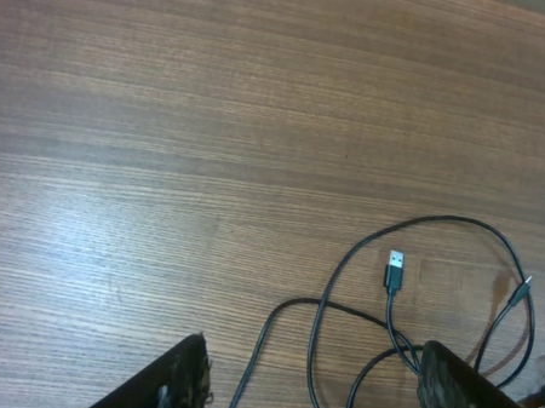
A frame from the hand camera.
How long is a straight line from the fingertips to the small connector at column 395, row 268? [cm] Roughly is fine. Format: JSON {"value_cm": 22}
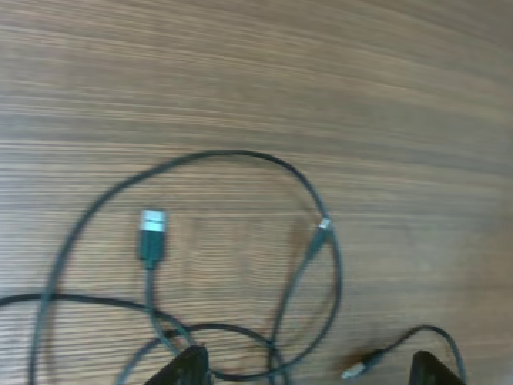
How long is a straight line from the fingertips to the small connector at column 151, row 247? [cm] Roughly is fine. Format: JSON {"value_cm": 20}
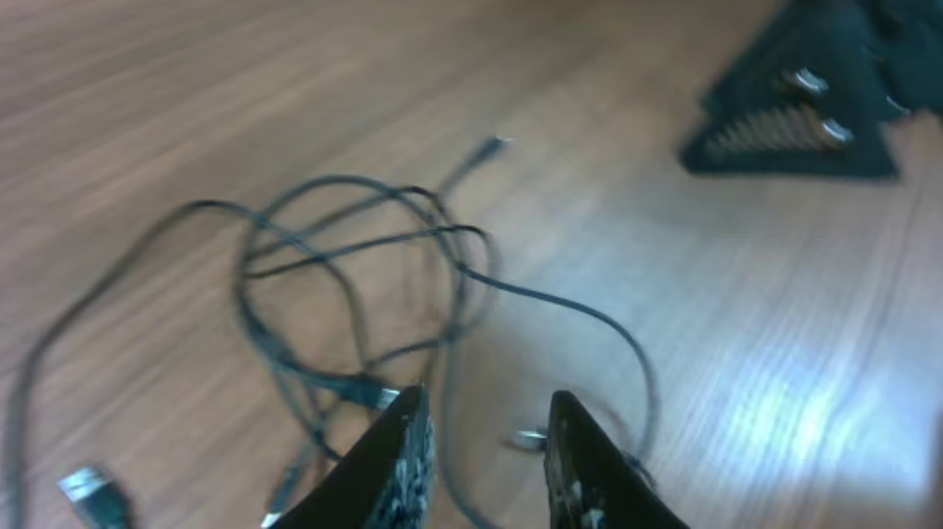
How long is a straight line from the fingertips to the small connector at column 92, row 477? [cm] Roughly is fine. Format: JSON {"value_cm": 27}
